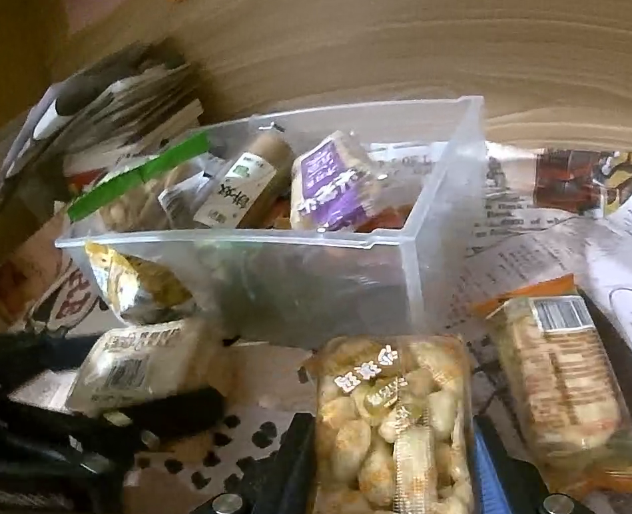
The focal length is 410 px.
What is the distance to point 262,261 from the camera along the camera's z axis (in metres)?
0.17

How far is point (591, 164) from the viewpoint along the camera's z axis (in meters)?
0.26

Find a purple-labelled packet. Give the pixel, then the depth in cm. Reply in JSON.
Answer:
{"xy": [331, 185], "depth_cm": 17.2}

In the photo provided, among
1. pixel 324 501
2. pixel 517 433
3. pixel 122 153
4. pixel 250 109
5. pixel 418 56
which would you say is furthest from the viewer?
pixel 250 109

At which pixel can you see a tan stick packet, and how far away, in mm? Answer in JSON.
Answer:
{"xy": [248, 179], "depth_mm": 246}

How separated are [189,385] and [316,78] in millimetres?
289

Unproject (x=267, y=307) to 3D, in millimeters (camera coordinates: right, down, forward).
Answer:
(-23, 23, 190)

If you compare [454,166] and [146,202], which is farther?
[146,202]

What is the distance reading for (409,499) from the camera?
0.09 metres

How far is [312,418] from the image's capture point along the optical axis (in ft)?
0.35

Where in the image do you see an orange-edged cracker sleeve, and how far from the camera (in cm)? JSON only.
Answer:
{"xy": [568, 385], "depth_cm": 11.8}

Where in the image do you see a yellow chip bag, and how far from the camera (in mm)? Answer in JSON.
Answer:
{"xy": [135, 285], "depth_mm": 182}

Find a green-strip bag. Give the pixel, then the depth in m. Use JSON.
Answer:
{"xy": [135, 192], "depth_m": 0.204}

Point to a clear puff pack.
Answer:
(395, 452)

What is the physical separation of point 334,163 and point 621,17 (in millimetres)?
245

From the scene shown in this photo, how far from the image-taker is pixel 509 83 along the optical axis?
280mm

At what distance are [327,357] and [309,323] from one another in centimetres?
6.4

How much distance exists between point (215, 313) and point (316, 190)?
0.09 metres

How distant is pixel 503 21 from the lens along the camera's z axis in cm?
25.2

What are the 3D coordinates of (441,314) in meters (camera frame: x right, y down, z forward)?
(0.054, 0.024, 0.173)

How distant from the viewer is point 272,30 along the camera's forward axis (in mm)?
334

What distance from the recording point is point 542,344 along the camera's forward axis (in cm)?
13.7
